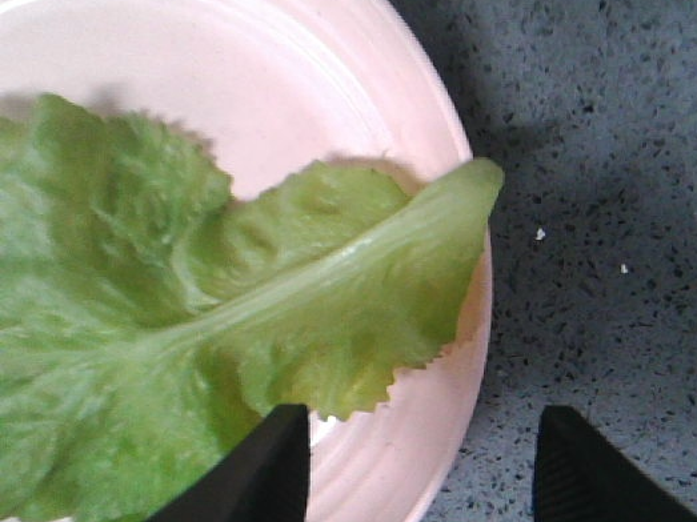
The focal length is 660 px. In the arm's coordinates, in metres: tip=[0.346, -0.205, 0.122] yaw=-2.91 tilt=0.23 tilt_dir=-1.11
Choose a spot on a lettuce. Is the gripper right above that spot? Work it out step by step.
Lettuce: at (169, 310)
Spot straight below the gripper: (431, 391)
Gap right in the picture ≈ -0.064 m
Gap up in the picture ≈ 0.017 m
Picture right, in the arm's axes = (cos(yaw), sin(yaw)) = (cos(-2.91), sin(-2.91)) = (-0.973, -0.230)
Picture up, in the arm's axes = (-sin(yaw), cos(yaw)) = (0.230, -0.973)
Move = gap right × picture right + gap up × picture up = -0.064 × (-0.973, -0.230) + 0.017 × (0.230, -0.973) = (0.066, -0.002) m
New position = tip + move = (0.346, -0.205) + (0.066, -0.002) = (0.412, -0.207) m
Length of the move = √(0.066² + (-0.002)²) = 0.066 m
Lined up (within 0.02 m)? 0.066 ≥ 0.02, so no
